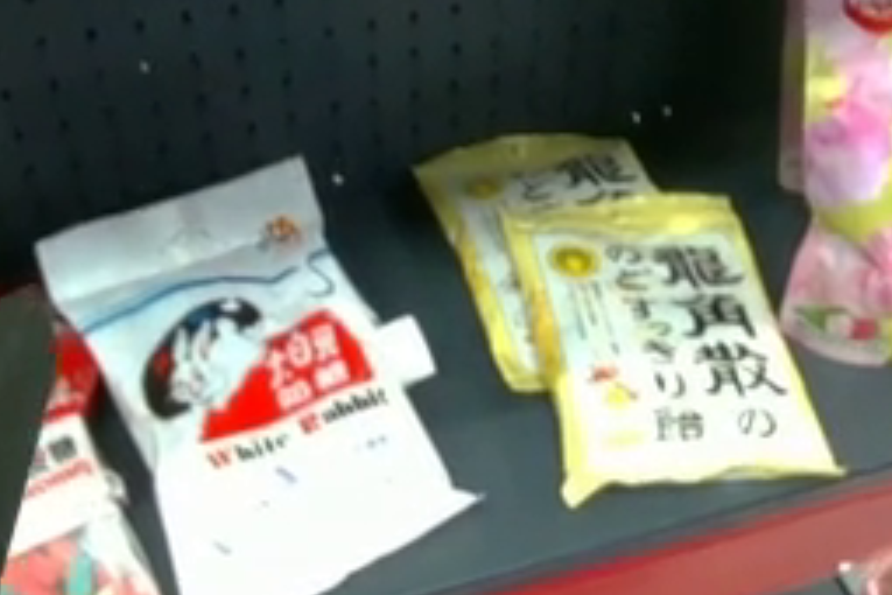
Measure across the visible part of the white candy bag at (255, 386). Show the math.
Actual size ≈ 12.6 cm
Opposite edges: (136, 440), (382, 329)
Size in the image = √((382 − 136)² + (440 − 329)²) = 270 px
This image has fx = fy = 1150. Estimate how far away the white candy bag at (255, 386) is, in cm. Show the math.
Distance = focal length × actual size / size in the image = 1150 × 12.6 / 270 = 53.7 cm
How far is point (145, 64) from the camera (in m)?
0.59
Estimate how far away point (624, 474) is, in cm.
52.5
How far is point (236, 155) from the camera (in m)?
0.65
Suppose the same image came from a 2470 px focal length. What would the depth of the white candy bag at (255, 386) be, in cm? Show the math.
Distance = focal length × actual size / size in the image = 2470 × 12.6 / 270 = 115.3 cm
